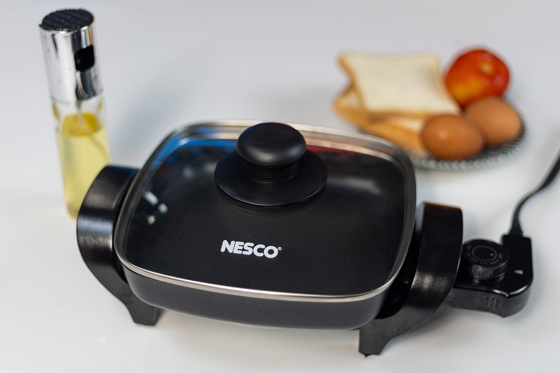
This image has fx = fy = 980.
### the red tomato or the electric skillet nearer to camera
Closer: the electric skillet

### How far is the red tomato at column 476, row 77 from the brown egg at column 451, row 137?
Best guess: 11 cm.

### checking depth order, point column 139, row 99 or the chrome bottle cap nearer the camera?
The chrome bottle cap.

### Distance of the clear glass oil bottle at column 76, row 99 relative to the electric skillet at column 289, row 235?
Roughly 22 cm.

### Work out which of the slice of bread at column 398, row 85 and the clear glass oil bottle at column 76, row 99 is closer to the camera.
It's the clear glass oil bottle.

